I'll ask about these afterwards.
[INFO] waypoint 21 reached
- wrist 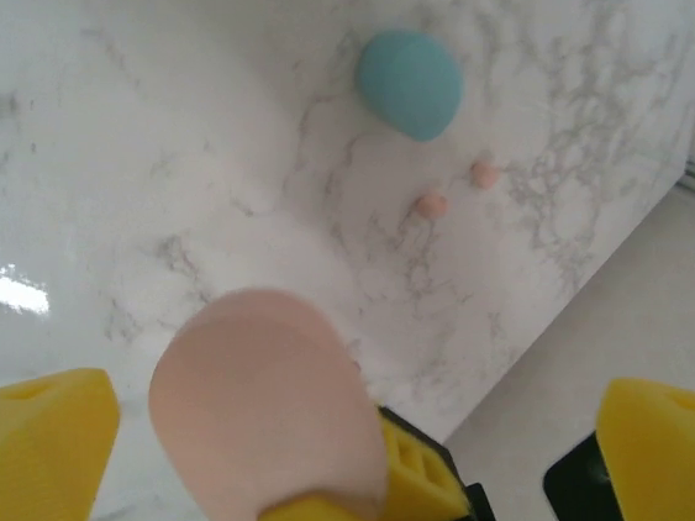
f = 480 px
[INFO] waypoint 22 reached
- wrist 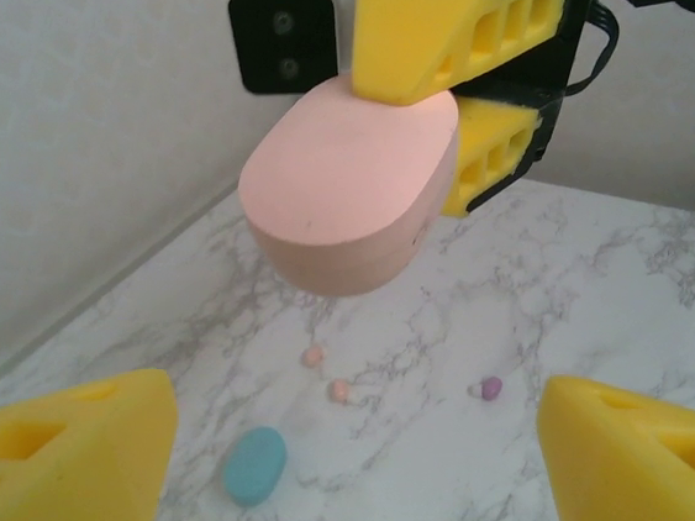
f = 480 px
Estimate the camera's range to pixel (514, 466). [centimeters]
38.5
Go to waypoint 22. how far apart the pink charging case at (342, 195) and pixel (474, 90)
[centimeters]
9.1
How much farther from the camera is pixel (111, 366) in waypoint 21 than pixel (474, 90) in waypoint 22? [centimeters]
7.7
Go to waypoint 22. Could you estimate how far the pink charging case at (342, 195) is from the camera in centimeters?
9.3
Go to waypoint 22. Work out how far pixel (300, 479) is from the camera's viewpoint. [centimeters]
39.5
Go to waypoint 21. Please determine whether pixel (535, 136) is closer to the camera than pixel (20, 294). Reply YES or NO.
NO
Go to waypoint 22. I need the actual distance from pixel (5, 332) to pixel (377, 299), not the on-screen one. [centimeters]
41.5
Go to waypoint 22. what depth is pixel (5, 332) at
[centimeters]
53.5
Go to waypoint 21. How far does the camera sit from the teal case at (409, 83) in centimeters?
21.5
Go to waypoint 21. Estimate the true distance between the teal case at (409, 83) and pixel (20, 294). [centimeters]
18.3
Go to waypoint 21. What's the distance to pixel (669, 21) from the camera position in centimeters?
38.3
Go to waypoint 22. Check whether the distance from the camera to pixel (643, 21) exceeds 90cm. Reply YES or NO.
NO
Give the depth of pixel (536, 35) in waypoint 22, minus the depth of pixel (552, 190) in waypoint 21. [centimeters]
-30.0
